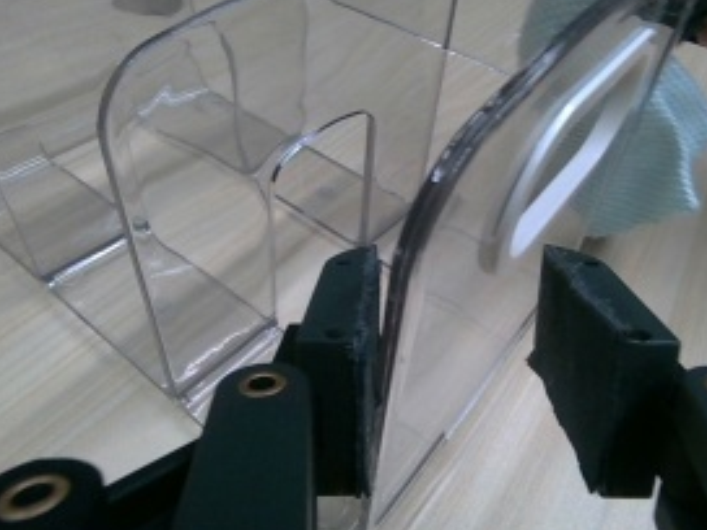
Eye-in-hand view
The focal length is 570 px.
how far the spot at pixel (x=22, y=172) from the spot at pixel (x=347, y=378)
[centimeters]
around 28.0 centimeters
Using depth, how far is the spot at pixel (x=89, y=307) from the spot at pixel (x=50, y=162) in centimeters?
around 10.3 centimeters
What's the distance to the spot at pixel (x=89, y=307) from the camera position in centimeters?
around 23.3 centimeters
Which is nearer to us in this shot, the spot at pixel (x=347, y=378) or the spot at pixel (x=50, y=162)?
the spot at pixel (x=347, y=378)
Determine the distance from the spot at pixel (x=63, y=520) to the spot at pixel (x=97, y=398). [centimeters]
around 17.1 centimeters
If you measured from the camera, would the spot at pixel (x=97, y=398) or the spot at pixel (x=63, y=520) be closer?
the spot at pixel (x=63, y=520)
